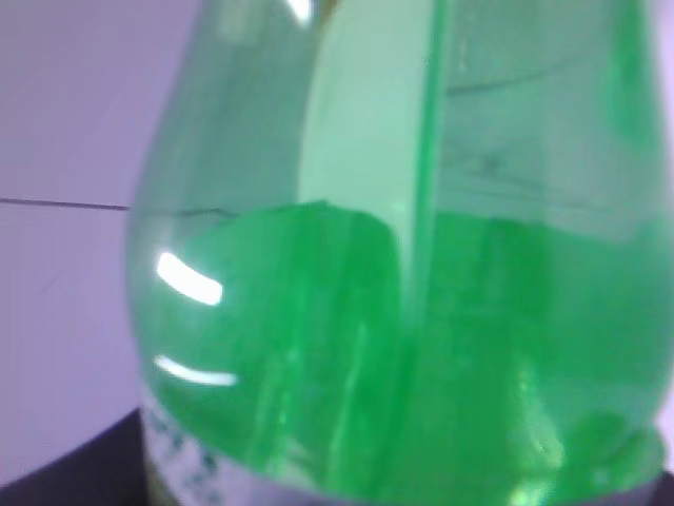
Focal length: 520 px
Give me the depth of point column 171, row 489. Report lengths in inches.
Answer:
2.8in from the camera.
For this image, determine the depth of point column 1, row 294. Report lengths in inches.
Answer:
That's 13.9in.
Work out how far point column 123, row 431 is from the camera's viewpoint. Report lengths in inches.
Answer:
It's about 3.1in away.
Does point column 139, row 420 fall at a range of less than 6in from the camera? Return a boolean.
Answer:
true
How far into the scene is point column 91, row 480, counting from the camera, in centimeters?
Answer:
6.6cm or so.
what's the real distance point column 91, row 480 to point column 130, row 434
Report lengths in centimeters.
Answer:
I get 1.3cm.
